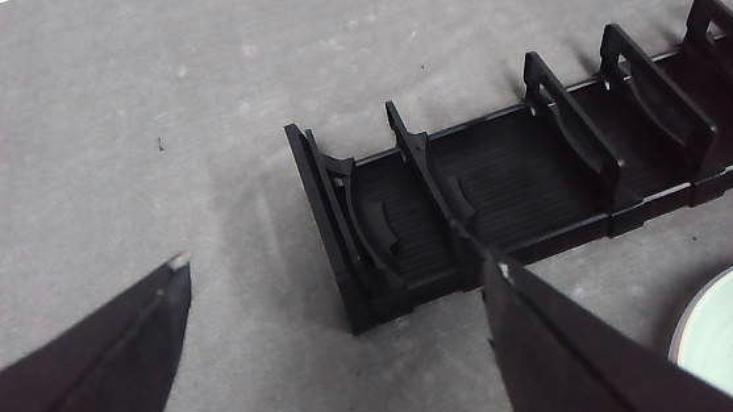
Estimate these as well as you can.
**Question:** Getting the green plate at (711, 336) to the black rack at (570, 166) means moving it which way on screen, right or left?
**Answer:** left

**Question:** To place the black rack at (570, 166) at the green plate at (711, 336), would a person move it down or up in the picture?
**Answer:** down

